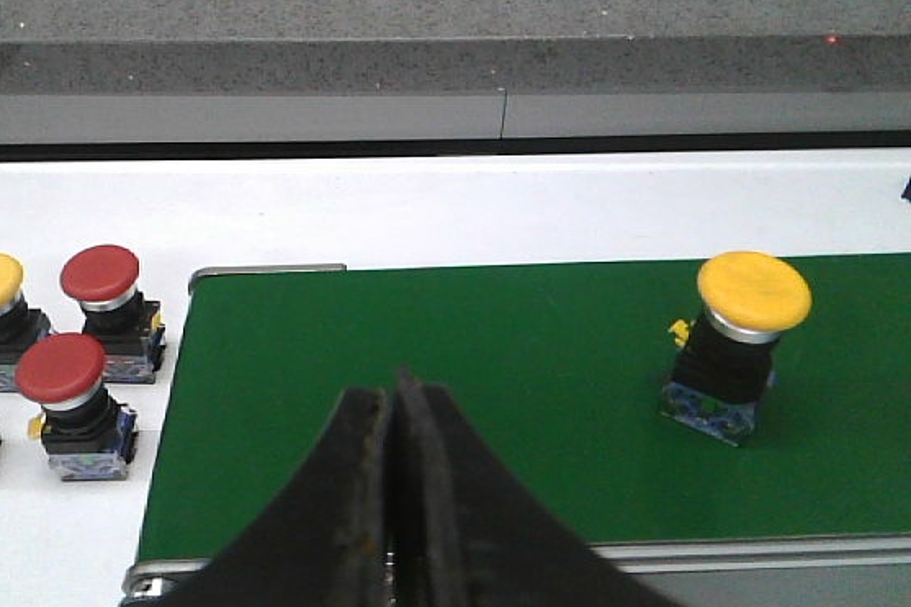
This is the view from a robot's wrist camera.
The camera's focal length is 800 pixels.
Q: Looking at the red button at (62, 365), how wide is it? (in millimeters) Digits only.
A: 37
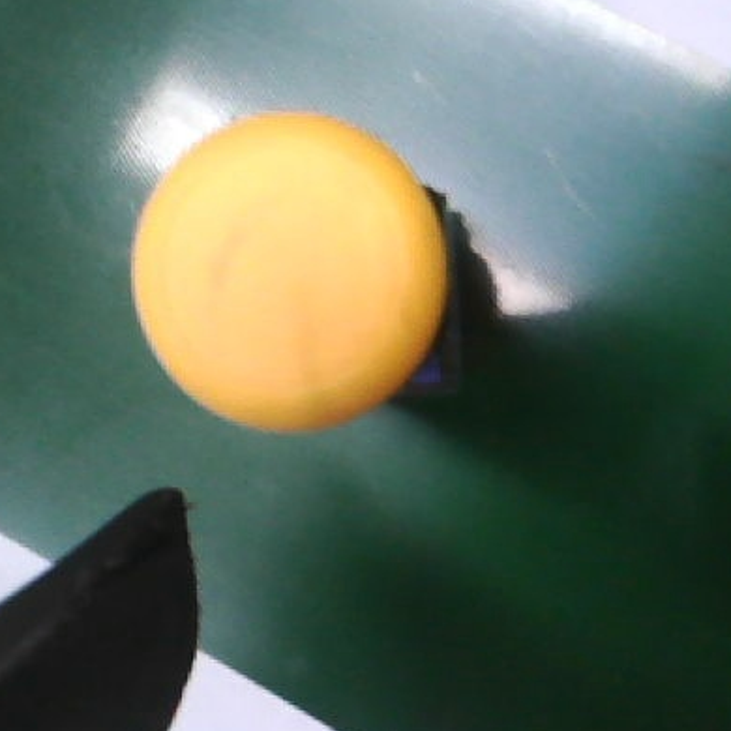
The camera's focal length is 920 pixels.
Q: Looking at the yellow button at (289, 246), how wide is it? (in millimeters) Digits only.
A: 37
